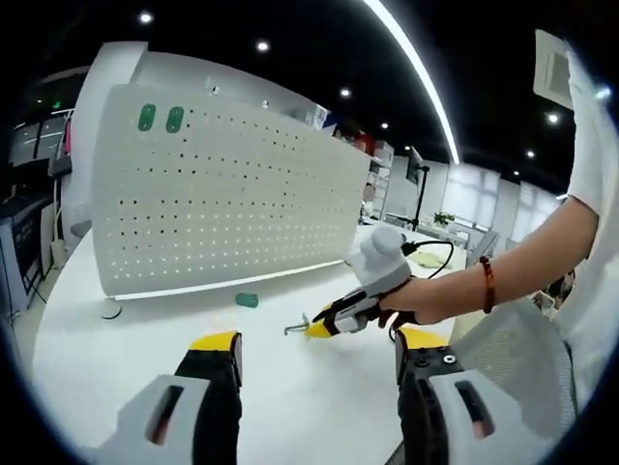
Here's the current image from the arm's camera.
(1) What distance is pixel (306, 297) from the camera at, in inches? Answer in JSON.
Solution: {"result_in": 17.0}
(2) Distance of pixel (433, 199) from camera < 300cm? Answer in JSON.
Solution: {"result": false}
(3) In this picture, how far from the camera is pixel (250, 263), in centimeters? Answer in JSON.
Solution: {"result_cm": 43.5}
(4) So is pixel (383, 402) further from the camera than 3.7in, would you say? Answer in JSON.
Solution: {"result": true}
